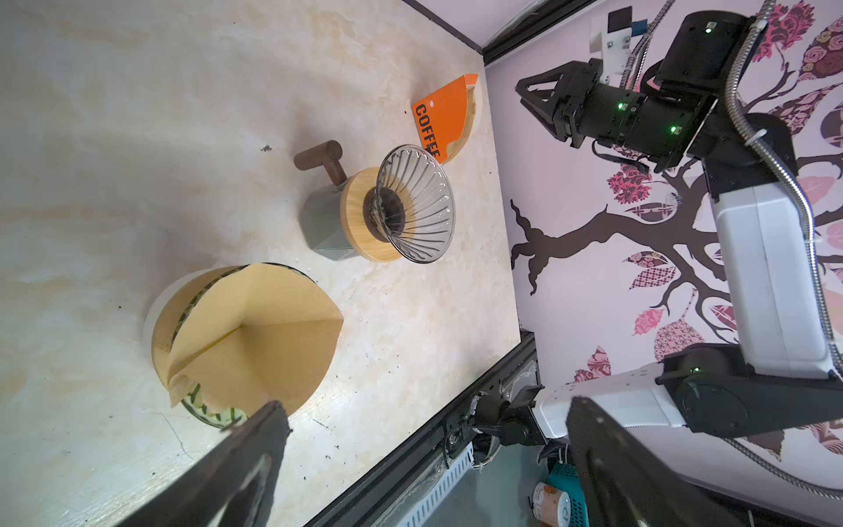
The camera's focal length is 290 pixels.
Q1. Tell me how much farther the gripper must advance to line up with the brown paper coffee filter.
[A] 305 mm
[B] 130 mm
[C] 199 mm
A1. B

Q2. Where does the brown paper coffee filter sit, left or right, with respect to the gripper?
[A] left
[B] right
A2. A

